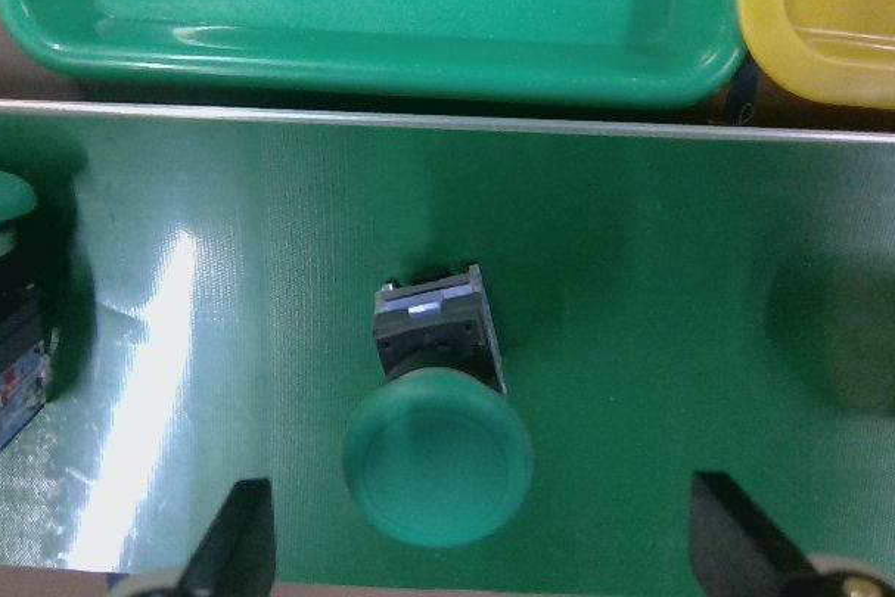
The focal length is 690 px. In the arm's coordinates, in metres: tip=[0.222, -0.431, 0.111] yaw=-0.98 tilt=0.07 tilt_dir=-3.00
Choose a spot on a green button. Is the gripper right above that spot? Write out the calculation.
Green button: at (438, 448)
Going straight down, the gripper lands at: (476, 490)
Gap right in the picture ≈ -0.009 m
Gap up in the picture ≈ 0.018 m
Picture right, in the arm's axes = (cos(yaw), sin(yaw)) = (cos(-0.98), sin(-0.98)) = (0.557, -0.830)
Picture up, in the arm's axes = (-sin(yaw), cos(yaw)) = (0.830, 0.557)
Move = gap right × picture right + gap up × picture up = -0.009 × (0.557, -0.830) + 0.018 × (0.830, 0.557) = (0.010, 0.017) m
Target = tip + move = (0.222, -0.431) + (0.010, 0.017) = (0.232, -0.414) m
Distance to move = √(0.010² + 0.017²) = 0.01972 m
Lined up (within 0.02 m)? 0.01972 < 0.02, so yes
